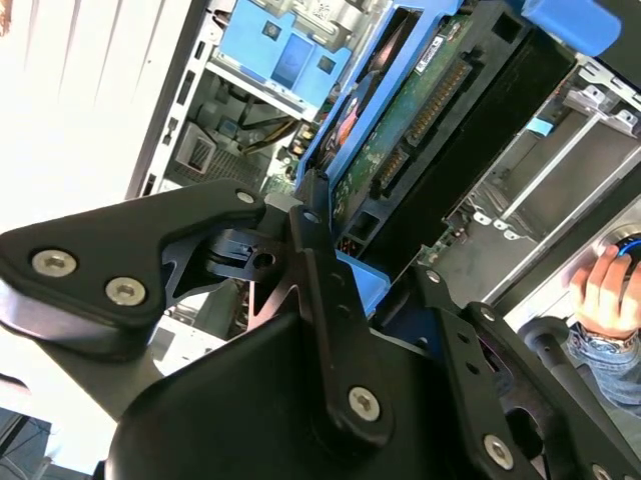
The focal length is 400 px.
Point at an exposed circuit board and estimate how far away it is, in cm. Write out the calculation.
Pixel: (435, 74)
Edge pixels: (340, 223), (471, 22)
Apparent size = √((471 - 340)² + (223 - 22)²) = 240 px
True size ≈ 6.7 cm
Distance from the camera = focal length × true size / apparent size = 400 × 6.7 / 240 = 11.2 cm
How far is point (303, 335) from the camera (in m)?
0.080
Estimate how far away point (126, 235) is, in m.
0.079
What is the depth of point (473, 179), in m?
0.115
